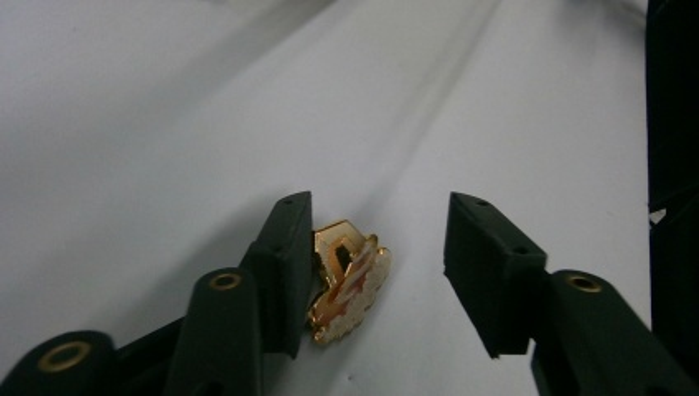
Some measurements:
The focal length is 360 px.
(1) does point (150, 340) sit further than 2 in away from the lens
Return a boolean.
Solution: true
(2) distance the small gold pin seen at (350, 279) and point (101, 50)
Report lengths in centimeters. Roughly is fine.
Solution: around 11 cm
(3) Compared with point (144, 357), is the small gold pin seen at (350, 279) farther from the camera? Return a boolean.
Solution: true
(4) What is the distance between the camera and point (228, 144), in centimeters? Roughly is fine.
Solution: around 12 cm
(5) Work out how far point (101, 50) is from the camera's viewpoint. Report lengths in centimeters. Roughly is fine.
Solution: around 11 cm
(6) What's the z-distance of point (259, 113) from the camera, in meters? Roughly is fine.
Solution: around 0.13 m
